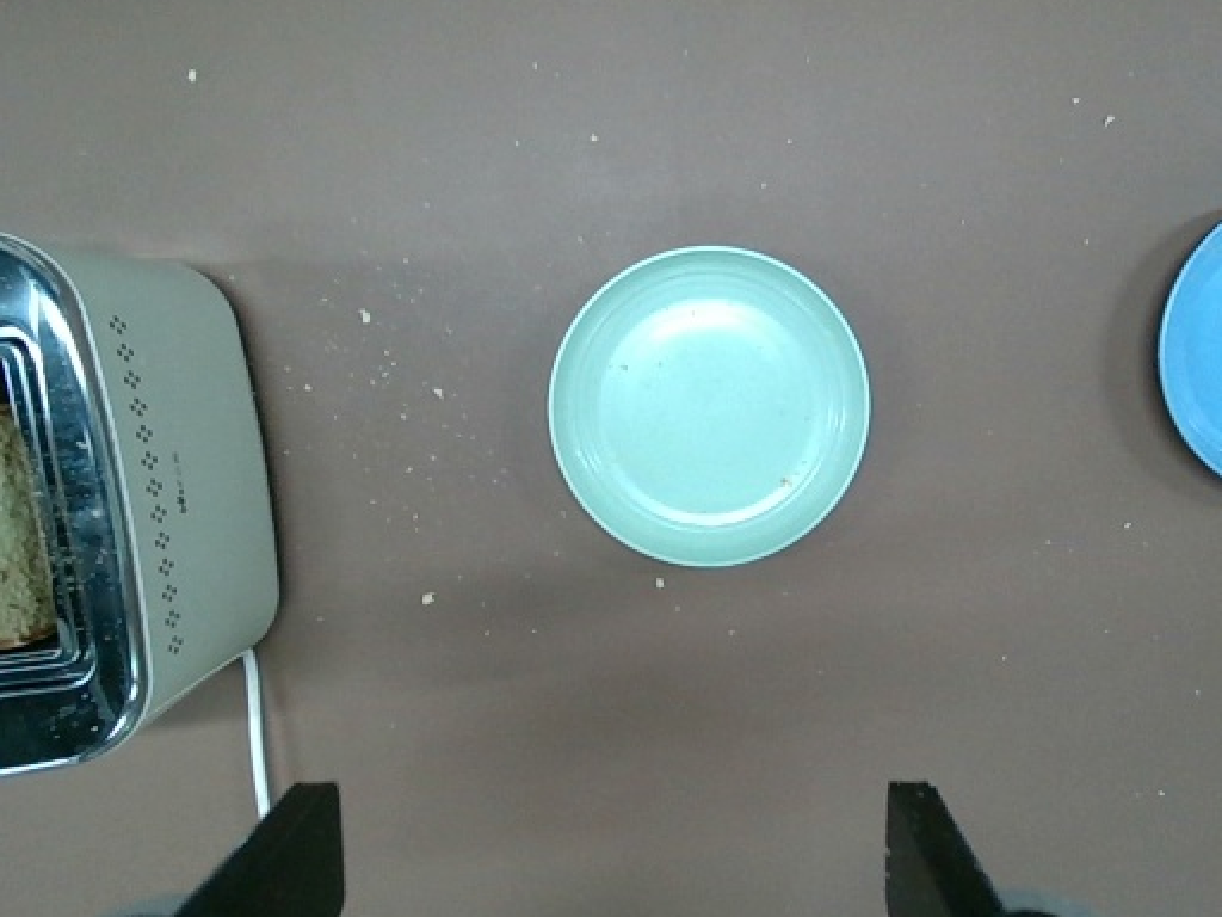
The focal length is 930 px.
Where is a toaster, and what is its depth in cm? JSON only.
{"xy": [108, 352], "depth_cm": 42.4}
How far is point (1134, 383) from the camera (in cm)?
59.9
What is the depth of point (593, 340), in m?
0.576
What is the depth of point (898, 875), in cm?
13.9
